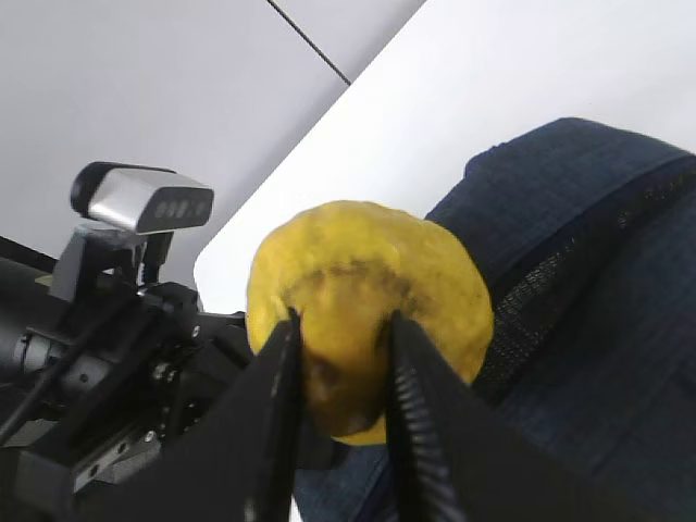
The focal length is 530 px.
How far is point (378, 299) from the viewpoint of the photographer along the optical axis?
0.113 meters

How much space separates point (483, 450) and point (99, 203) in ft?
0.651

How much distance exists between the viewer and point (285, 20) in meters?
0.633

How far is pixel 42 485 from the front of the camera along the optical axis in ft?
0.597

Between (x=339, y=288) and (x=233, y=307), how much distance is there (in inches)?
21.43

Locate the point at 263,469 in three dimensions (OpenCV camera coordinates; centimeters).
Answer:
(-1.1, 2.8, 6.7)

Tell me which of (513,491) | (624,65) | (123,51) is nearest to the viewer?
(513,491)

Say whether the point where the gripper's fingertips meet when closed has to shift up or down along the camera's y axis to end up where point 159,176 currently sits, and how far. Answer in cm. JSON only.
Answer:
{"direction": "up", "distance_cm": 5.5}

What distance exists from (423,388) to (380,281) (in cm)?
3.3

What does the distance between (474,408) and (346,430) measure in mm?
34

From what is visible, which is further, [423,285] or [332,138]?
[332,138]

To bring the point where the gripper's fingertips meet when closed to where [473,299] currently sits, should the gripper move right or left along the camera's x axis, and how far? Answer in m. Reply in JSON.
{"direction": "right", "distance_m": 0.032}

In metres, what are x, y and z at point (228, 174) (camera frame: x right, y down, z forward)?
(-0.167, -0.092, 0.733)

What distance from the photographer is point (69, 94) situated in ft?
1.983

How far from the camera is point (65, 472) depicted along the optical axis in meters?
0.180

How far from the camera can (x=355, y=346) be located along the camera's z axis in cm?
10.5

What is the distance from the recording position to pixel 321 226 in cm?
12.7

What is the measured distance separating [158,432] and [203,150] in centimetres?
51.9

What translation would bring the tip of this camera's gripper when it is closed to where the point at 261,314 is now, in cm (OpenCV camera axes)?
(-2.0, -0.8, 0.7)

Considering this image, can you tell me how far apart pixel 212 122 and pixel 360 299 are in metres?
0.618

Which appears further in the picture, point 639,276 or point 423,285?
point 639,276

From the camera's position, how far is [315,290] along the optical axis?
4.39 inches

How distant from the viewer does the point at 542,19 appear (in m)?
0.519

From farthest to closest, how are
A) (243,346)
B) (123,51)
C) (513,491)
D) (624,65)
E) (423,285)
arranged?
1. (123,51)
2. (624,65)
3. (243,346)
4. (423,285)
5. (513,491)

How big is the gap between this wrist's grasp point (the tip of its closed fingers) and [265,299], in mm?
23

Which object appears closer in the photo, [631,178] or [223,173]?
[631,178]

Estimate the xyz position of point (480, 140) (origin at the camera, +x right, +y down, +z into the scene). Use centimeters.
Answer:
(12.1, -9.4, 49.9)
